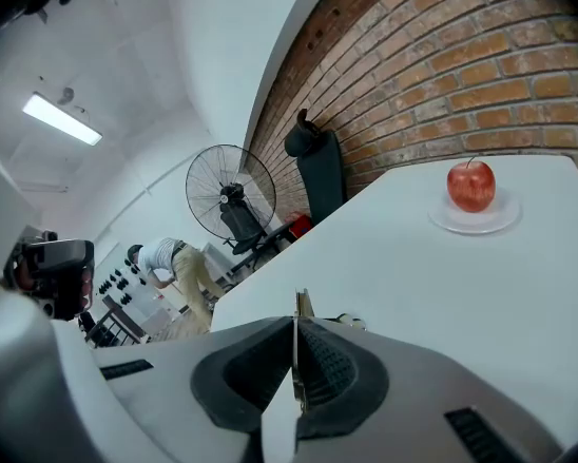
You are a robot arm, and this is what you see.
The camera is separated from the surface at [429, 340] by 0.10 metres.
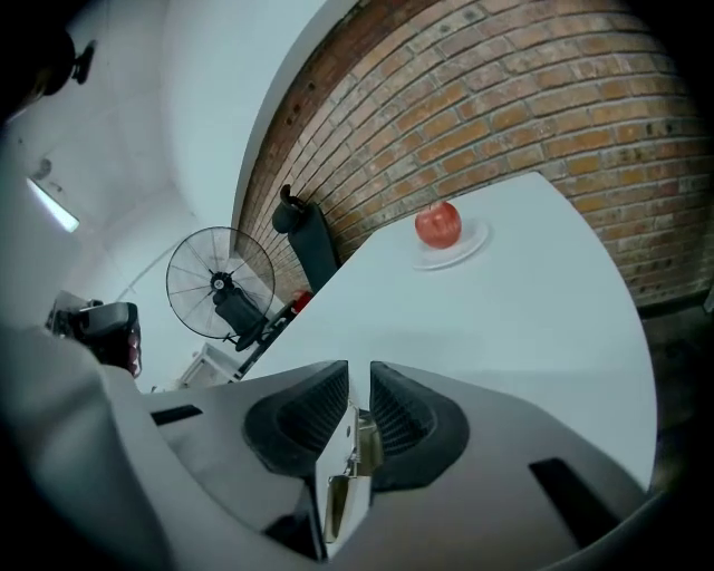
The camera is separated from the red apple @ [438, 224] by 0.26 metres.
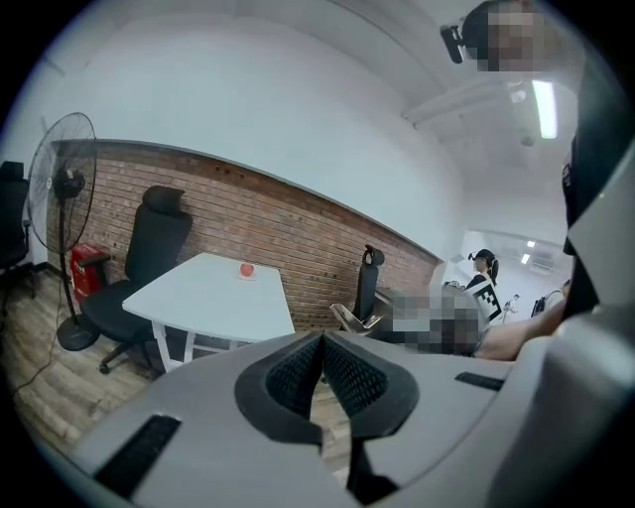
The camera is separated from the table @ [213, 299] by 0.52 metres.
